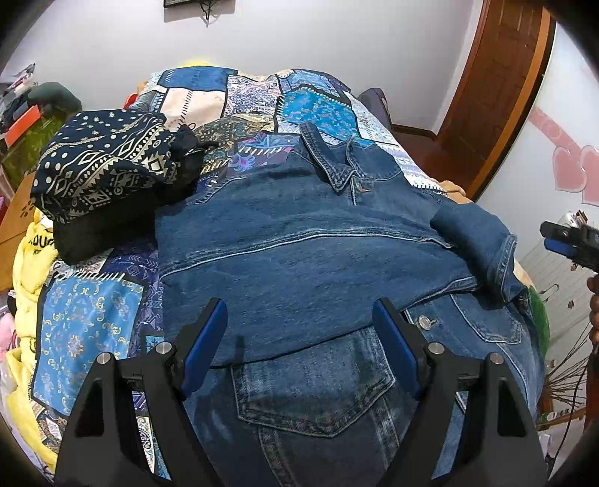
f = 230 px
### What distance separates the blue denim jacket at pixel <300, 240> from the camera? Roughly is fine.
0.23 m

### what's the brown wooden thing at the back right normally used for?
entering or leaving the room

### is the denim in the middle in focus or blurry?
It's in focus, with the stitching clearly visible.

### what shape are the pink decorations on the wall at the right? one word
Hearts

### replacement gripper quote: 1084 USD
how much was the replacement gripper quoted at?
The replacement gripper was quoted at 1084 USD.

